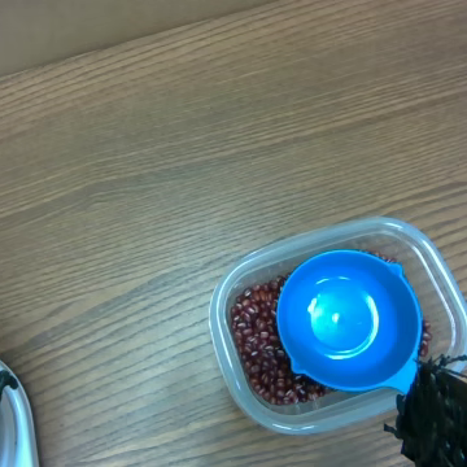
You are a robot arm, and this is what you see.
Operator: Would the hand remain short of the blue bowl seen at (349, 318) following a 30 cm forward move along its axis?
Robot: no
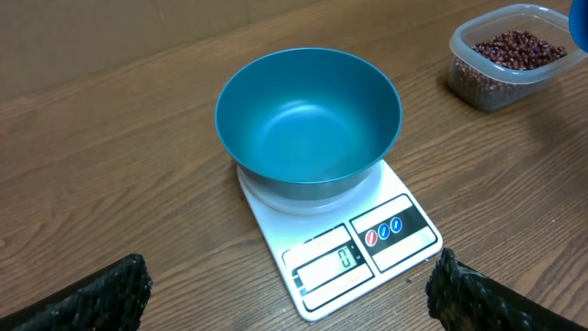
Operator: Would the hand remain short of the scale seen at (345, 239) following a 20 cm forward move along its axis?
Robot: no
